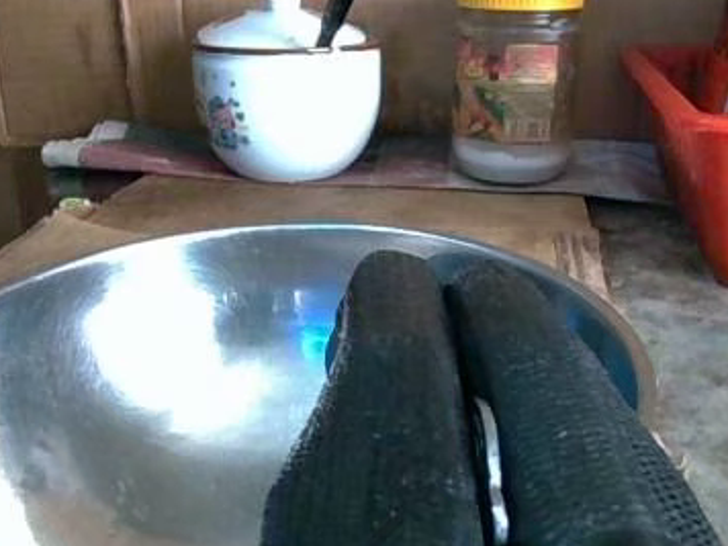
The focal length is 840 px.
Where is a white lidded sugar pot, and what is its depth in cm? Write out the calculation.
Location: (283, 86)
Edge pixels: (195, 85), (379, 85)
Apparent size = 379 − 195 = 184 px
True size ≈ 11.0 cm
Distance from the camera = focal length × true size / apparent size = 840 × 11.0 / 184 = 50.2 cm
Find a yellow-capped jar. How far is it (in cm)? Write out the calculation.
Location: (516, 78)
Edge pixels: (454, 80), (570, 83)
Apparent size = √((570 − 454)² + (83 − 80)²) = 116 px
True size ≈ 6.7 cm
Distance from the camera = focal length × true size / apparent size = 840 × 6.7 / 116 = 48.5 cm
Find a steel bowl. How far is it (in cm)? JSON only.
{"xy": [105, 432], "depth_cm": 19.9}
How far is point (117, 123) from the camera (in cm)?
61.2
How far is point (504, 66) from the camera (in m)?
0.473
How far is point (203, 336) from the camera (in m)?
0.222
